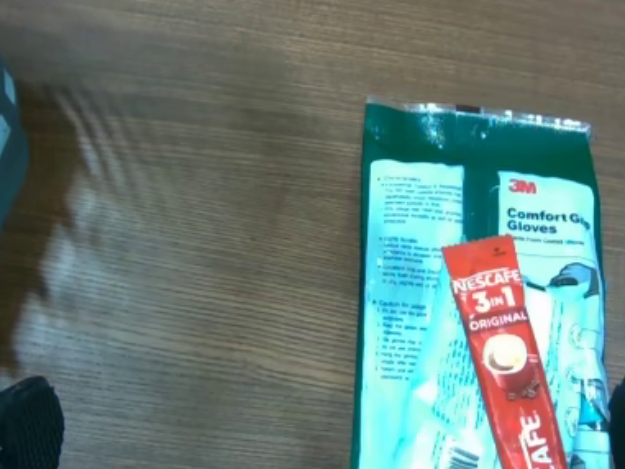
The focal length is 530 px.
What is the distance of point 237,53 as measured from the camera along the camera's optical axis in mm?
319

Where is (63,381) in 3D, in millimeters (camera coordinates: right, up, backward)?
(-117, -69, -259)

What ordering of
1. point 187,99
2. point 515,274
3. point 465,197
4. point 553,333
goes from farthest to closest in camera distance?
point 187,99
point 465,197
point 553,333
point 515,274

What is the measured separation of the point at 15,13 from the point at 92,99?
0.250 ft

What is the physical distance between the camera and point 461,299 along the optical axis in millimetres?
230

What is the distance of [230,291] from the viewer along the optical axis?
0.276m

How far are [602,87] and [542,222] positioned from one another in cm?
11.9

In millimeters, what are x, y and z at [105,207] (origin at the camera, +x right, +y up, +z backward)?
(-108, 14, -285)

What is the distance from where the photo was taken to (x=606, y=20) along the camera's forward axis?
1.132 ft

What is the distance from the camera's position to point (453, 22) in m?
0.336

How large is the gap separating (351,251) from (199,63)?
0.473ft

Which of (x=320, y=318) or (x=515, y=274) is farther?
(x=320, y=318)

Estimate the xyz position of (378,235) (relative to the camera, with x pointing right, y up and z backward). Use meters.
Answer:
(0.034, 0.000, -0.277)

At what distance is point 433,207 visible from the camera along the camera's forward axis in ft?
0.919

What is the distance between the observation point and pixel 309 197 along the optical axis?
0.293 meters

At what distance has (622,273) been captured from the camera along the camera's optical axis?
0.955 feet

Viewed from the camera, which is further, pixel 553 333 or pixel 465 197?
pixel 465 197

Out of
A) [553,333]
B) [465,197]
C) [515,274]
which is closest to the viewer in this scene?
[515,274]

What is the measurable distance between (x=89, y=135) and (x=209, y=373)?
146 millimetres

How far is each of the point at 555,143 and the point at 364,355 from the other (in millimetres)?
173

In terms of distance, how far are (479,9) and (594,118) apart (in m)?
0.103

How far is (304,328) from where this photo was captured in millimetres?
272

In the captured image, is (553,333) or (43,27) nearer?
(553,333)
